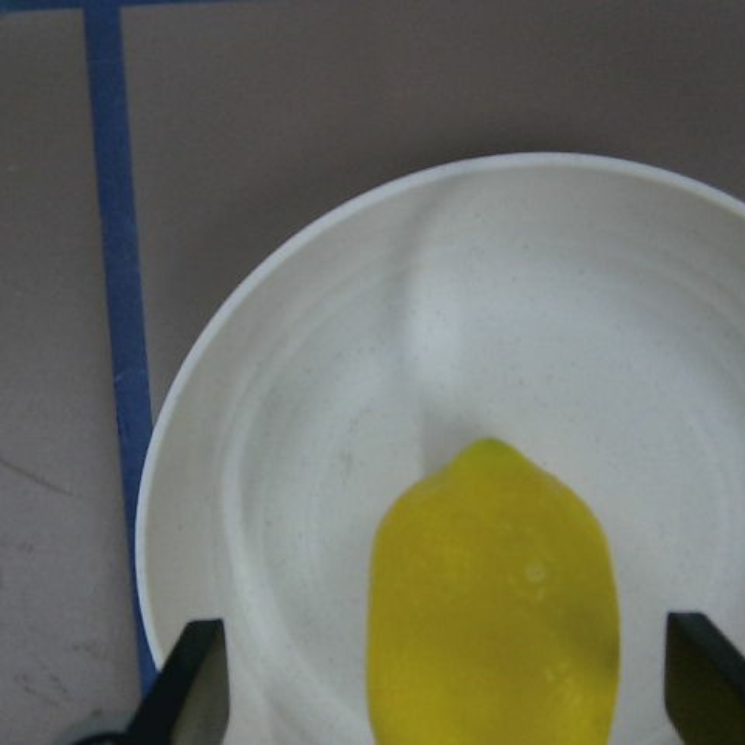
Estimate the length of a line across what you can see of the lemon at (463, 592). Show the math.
Real size ≈ 5.3 cm
Edges: (370, 592), (615, 592)
Size in pixels = 615 - 370 = 245 px
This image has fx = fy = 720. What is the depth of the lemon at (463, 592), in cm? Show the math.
Depth = focal length · real size / size in pixels = 720 · 5.3 / 245 = 15.6 cm
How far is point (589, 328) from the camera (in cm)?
19.3
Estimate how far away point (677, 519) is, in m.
0.200
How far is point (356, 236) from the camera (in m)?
0.178
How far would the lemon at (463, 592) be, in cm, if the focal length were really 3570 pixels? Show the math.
Depth = focal length · real size / size in pixels = 3570 · 5.3 / 245 = 77.2 cm
